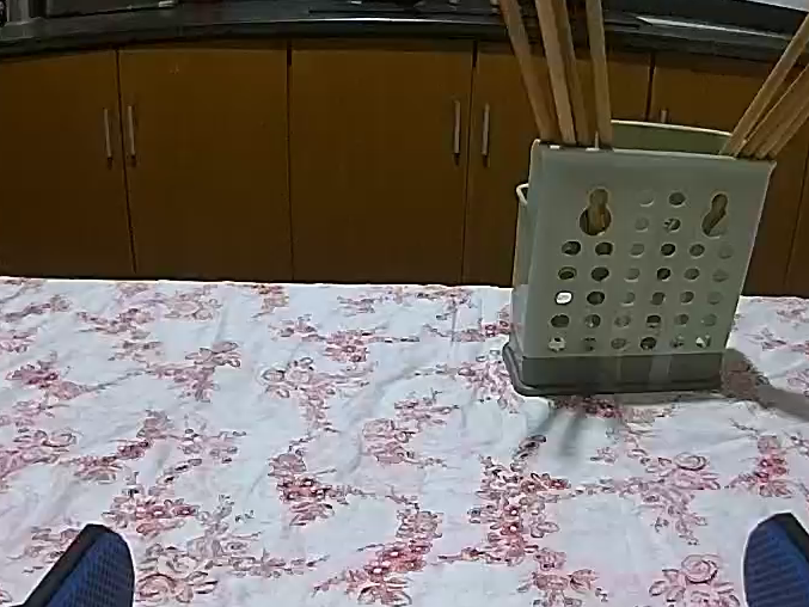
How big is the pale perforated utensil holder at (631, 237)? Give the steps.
Actual size ≈ 15.9 cm
Opposite edges: (626, 391), (650, 123)
Size in the image = √((650 − 626)² + (391 − 123)²) = 269 px
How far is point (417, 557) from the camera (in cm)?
30.1
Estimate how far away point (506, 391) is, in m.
0.424
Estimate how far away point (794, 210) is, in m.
1.630
